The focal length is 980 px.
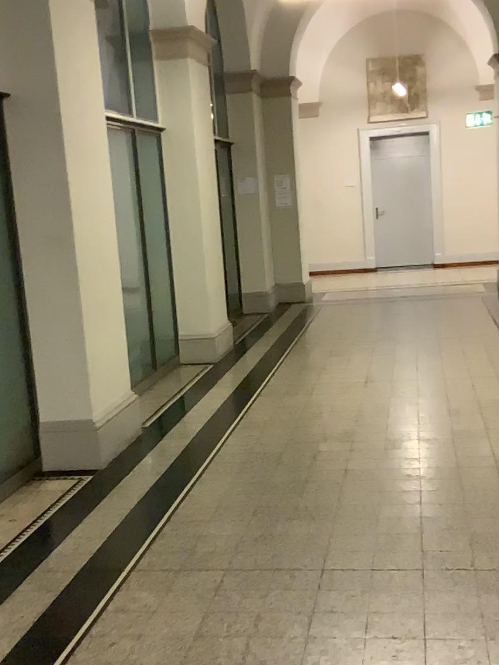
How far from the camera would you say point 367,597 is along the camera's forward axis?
3.64m

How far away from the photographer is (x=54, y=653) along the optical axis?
11.0ft

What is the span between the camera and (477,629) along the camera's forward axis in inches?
130

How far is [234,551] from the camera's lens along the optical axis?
167 inches
